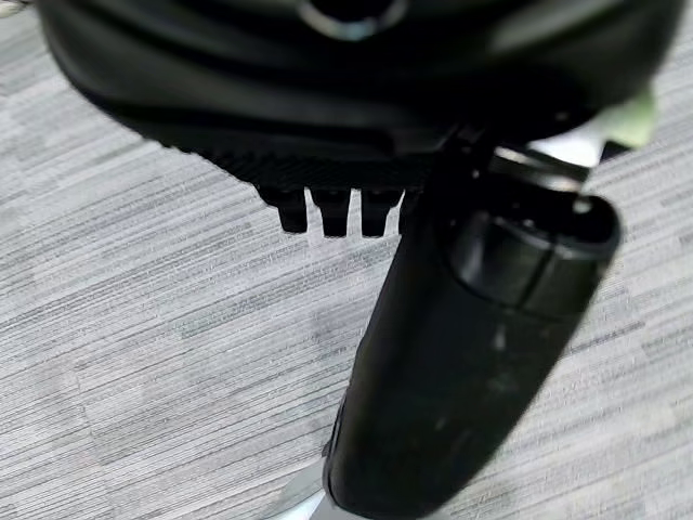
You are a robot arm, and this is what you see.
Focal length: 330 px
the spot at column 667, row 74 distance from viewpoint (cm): 62.6
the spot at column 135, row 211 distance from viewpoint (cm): 64.2
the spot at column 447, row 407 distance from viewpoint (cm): 6.1
